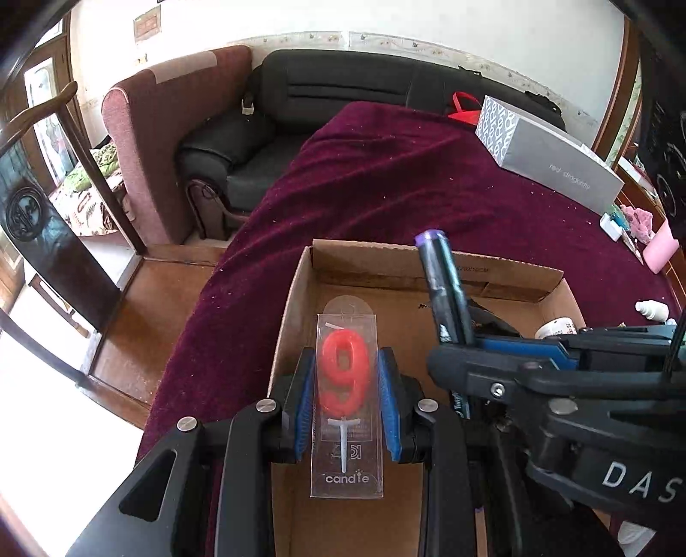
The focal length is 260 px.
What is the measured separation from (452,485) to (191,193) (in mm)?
1278

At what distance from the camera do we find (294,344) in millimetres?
123

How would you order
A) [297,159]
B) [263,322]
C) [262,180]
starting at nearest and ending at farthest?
[263,322], [297,159], [262,180]

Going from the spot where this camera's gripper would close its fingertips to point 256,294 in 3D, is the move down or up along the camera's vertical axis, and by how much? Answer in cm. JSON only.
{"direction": "up", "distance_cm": 3.2}

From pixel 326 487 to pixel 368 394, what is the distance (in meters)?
0.044

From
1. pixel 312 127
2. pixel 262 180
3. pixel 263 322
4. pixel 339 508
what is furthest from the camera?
pixel 312 127

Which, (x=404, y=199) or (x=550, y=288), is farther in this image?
(x=404, y=199)

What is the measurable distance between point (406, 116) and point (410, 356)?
1.580ft

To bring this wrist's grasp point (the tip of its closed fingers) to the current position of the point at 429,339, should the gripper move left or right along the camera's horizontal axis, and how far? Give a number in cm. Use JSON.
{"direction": "right", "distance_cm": 5.3}

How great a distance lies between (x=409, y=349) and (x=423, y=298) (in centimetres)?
4.0

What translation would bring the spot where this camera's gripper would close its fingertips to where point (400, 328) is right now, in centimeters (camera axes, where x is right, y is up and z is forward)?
(3.5, 1.1, 2.5)

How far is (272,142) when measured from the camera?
3.563ft

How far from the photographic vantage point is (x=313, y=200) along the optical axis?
0.702 ft

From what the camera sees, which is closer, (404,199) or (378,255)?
(378,255)

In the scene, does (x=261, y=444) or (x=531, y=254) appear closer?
(x=261, y=444)

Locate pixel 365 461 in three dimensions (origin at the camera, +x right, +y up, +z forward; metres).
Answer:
(0.009, -0.068, 0.089)

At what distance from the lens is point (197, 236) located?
3.846 feet

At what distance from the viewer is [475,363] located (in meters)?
0.085

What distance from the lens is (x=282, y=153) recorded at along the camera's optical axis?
101.6 cm

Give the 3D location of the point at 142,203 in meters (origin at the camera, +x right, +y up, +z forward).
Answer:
(-0.865, 0.373, 0.845)

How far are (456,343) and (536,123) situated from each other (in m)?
0.567

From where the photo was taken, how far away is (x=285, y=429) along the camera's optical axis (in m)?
0.070

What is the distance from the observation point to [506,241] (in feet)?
0.745

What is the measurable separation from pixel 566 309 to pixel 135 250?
0.795 m

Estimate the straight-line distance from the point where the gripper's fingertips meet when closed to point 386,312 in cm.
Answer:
4.7

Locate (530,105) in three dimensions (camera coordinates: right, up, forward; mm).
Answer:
(1045, 1035, 909)

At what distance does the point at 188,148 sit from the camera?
830 millimetres
